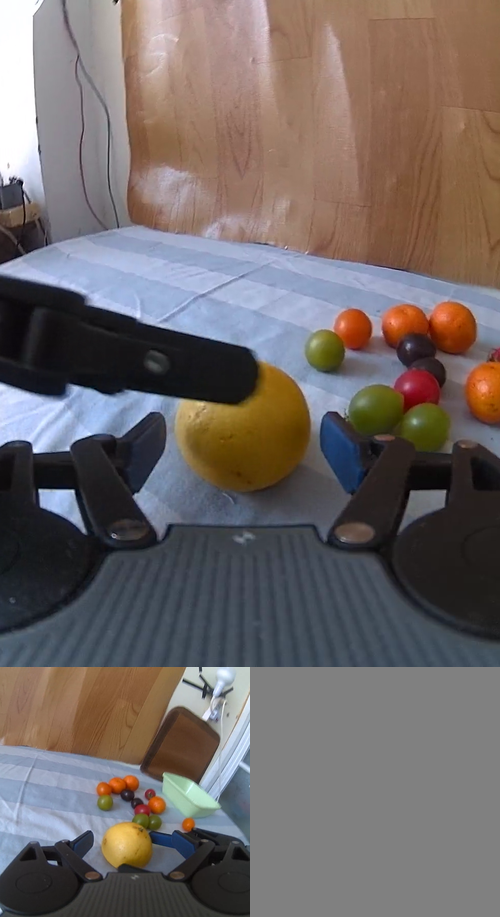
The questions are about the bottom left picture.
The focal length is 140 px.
Which one is closer up, the striped cloth located at (34, 802) or the point at (72, 788)?
striped cloth located at (34, 802)
how much further is the point at (216, 771) than the point at (127, 702) from the cam
Use centimetres. Roughly is fine. Just the number.
28
I wonder if the point at (54, 798) is further away from the camera than the point at (71, 834).
Yes
For my depth test, please say which of the point at (80, 811) and the point at (132, 701) is the farther object.
point at (132, 701)
distance the point at (132, 701) and the point at (71, 834)
Use centimetres. Roughly is fine. Just the number.
44
